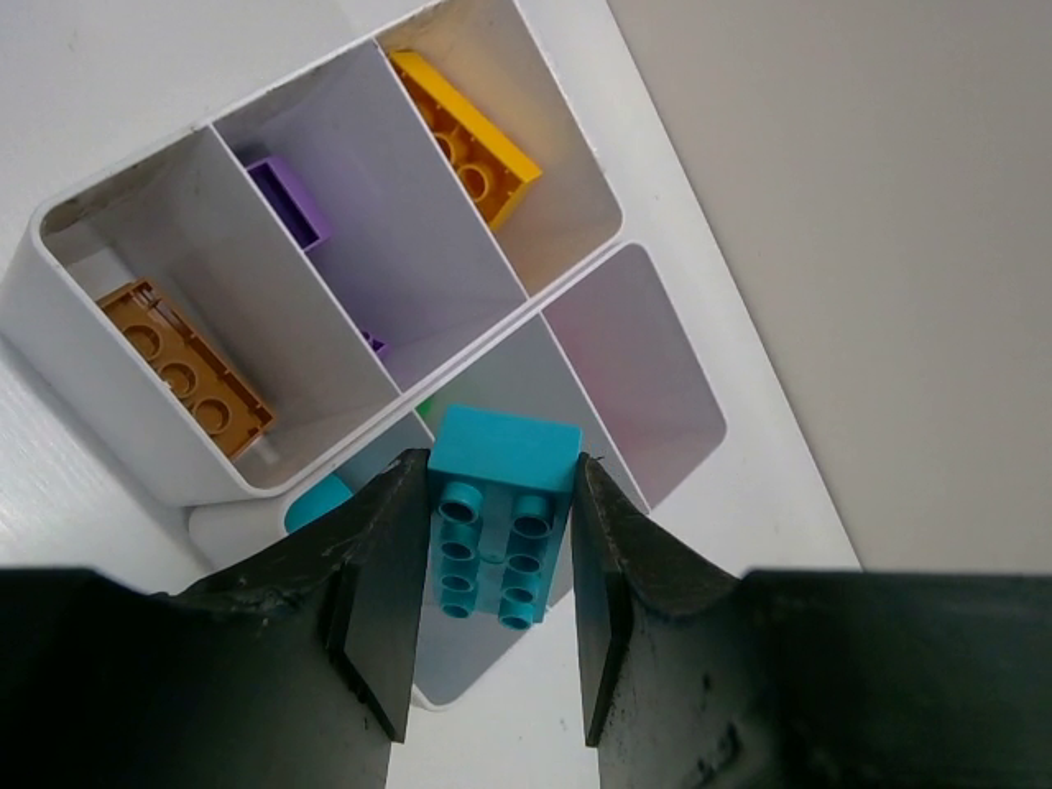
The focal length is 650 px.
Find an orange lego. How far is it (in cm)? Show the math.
Pixel: (186, 367)
Edge pixels: (119, 288), (253, 439)
Apparent size = √((253 − 119)² + (439 − 288)²) = 202 px
Actual size ≈ 6.4 cm
Distance = focal length × actual size ÷ apparent size = 650 × 6.4 ÷ 202 = 20.6 cm
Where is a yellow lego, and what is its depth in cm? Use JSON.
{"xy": [469, 138], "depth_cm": 22.7}
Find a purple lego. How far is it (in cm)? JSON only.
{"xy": [288, 196], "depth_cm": 21.4}
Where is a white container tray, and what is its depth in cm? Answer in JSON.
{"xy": [99, 370], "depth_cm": 18.2}
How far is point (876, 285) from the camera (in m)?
0.58
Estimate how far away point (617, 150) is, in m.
0.52
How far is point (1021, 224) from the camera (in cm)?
50.4
